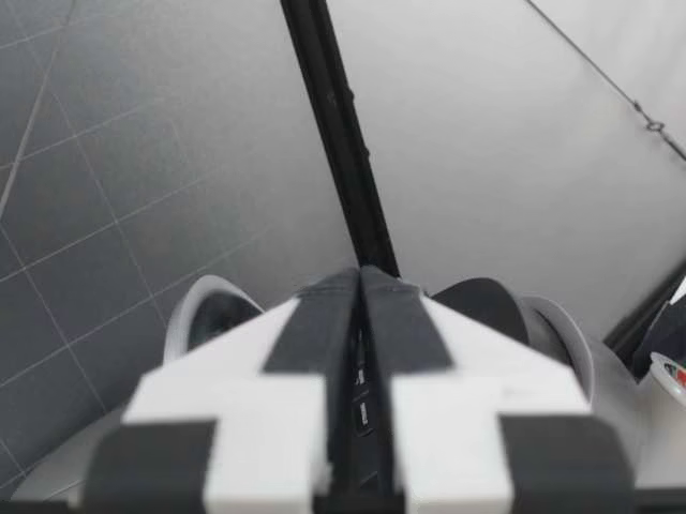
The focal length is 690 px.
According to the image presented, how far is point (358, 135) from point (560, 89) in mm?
212

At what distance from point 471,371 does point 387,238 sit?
0.402 metres

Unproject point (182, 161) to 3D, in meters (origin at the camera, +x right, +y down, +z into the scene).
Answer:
(-0.101, -0.051, 0.383)

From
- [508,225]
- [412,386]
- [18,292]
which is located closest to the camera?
[412,386]

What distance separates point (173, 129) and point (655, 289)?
1.799ft

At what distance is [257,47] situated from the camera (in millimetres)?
400

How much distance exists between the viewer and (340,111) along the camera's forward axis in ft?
1.406

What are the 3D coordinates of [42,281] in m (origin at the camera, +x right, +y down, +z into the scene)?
(-0.163, 0.014, 0.345)

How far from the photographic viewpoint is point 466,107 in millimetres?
498

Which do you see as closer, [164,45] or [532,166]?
[164,45]

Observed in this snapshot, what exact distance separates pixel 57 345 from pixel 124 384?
4.5cm

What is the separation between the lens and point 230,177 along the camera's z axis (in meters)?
0.403

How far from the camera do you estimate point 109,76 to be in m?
0.350

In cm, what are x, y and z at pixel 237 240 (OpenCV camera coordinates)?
(-7.6, -0.8, 41.3)

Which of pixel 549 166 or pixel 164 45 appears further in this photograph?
pixel 549 166

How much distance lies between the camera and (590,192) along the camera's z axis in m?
0.609

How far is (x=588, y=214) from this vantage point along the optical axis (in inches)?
24.21

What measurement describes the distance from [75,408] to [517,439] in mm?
357

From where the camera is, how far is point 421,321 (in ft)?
0.282

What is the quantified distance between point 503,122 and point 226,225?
0.773 feet

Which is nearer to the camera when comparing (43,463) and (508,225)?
(43,463)

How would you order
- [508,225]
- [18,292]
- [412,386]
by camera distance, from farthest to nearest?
[508,225]
[18,292]
[412,386]

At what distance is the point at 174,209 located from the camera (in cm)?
38.5
